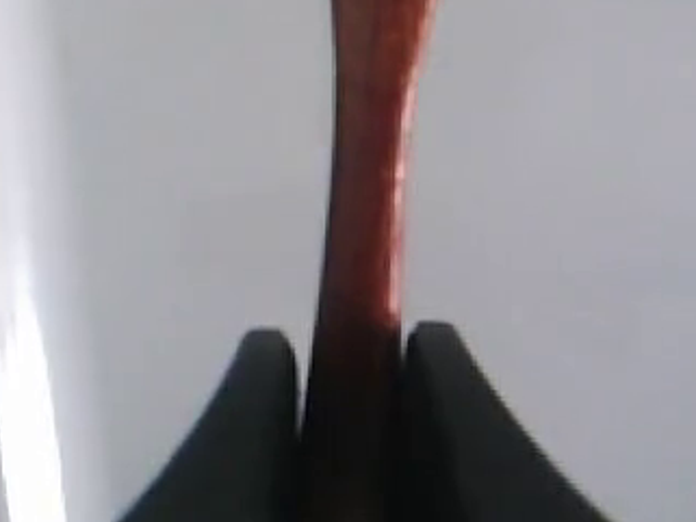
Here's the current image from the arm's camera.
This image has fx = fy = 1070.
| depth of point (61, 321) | 17.9 cm. |
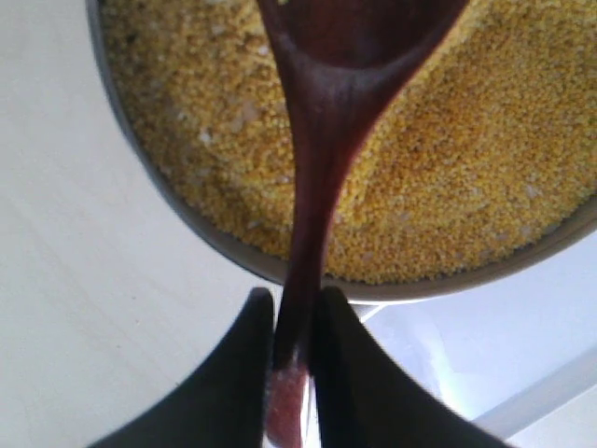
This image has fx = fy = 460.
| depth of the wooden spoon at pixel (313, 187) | 9.8 cm. |
